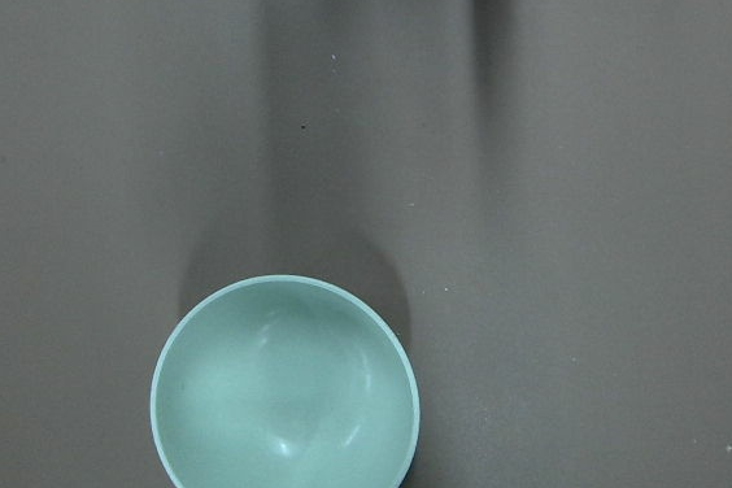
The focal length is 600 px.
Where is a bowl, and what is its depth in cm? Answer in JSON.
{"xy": [284, 390], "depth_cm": 35.0}
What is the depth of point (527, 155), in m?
0.341
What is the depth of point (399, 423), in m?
0.311
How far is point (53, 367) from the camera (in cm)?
36.2
